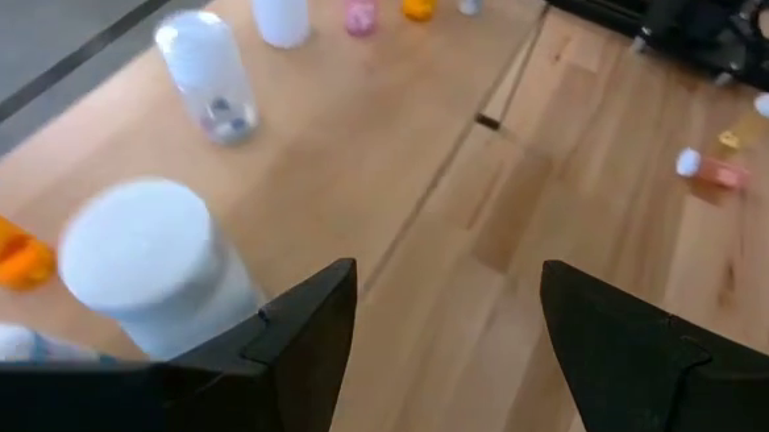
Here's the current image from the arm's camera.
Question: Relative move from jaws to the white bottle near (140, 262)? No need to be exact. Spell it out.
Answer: left by nine centimetres, up by zero centimetres, forward by one centimetre

